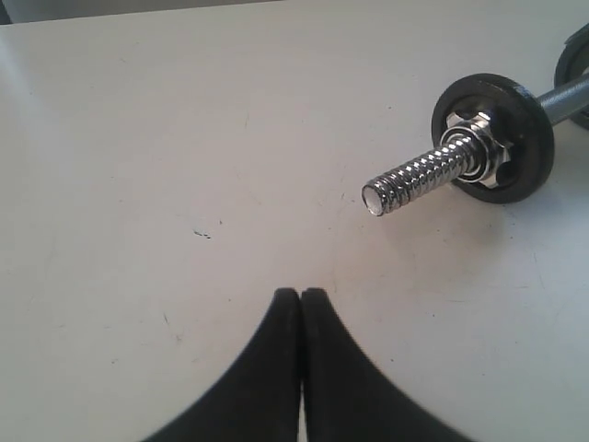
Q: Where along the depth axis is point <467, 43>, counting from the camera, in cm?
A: 52.5 centimeters
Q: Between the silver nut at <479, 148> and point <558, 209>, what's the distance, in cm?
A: 8.9 centimeters
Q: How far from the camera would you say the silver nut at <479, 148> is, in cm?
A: 29.4 centimeters
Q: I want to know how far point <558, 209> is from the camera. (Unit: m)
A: 0.329 meters
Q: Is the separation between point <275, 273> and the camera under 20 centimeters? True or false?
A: false
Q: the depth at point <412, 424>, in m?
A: 0.062 meters
